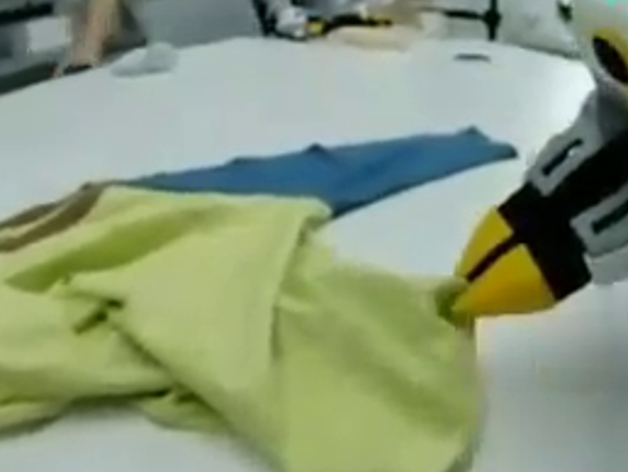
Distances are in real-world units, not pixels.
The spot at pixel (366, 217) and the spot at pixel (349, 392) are twenty centimetres apart.
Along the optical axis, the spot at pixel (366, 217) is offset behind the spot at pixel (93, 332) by fifteen centimetres.
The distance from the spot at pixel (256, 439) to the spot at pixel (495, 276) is twelve centimetres.
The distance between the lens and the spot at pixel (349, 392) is twenty-two centimetres.
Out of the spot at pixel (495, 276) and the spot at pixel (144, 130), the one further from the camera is the spot at pixel (144, 130).
